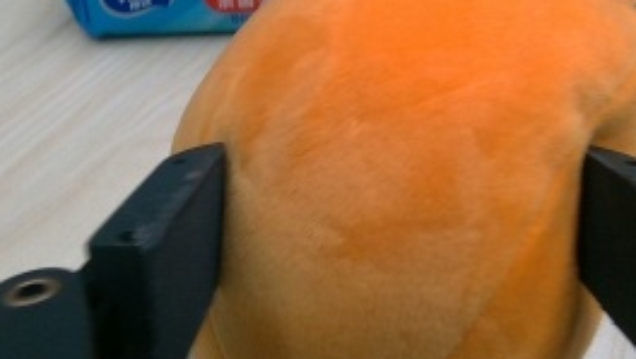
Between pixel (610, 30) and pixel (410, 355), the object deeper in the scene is pixel (610, 30).
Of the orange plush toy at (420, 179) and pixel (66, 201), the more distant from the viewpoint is pixel (66, 201).
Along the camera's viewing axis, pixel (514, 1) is 3.5 inches out.
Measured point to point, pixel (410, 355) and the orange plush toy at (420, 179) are 1.0 inches apart.
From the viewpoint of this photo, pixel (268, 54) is 3.6 inches away.
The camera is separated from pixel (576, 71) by 3.2 inches.
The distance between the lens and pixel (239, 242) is 3.5 inches.
